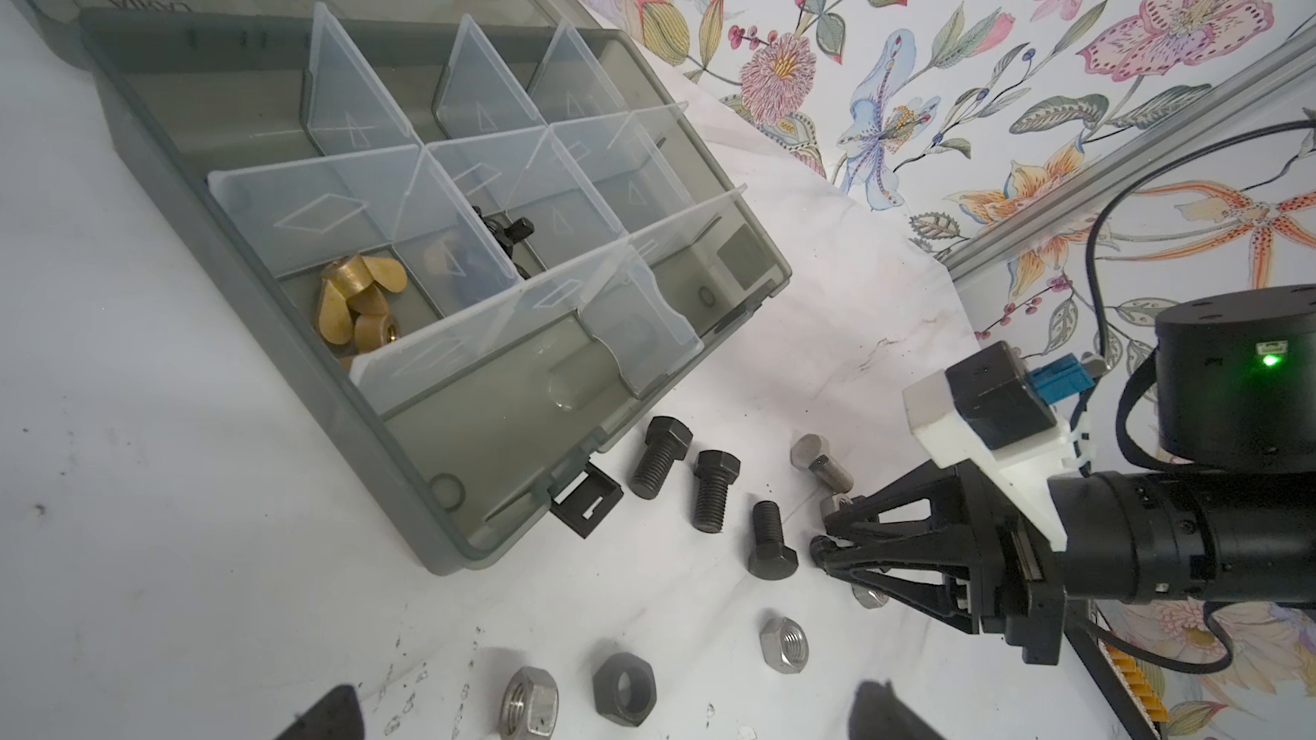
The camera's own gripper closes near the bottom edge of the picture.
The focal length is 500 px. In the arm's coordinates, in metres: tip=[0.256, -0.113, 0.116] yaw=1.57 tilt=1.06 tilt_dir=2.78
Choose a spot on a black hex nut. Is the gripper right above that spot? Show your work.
Black hex nut: at (624, 691)
Going straight down, the gripper lands at: (436, 718)
Offset right in the picture ≈ 0.073 m
Offset up in the picture ≈ 0.008 m
Picture right, in the arm's axes = (cos(yaw), sin(yaw)) = (cos(1.57), sin(1.57)) = (0.001, 1.000)
Picture up, in the arm's axes = (-sin(yaw), cos(yaw)) = (-1.000, 0.001)
Move = offset right · picture right + offset up · picture up = 0.073 · (0.001, 1.000) + 0.008 · (-1.000, 0.001) = (-0.008, 0.073) m
New position = tip + move = (0.256, -0.113) + (-0.008, 0.073) = (0.248, -0.040) m
Length of the move = √((-0.008)² + 0.073²) = 0.073 m
Lined up (within 0.02 m)? 0.073 ≥ 0.02, so no
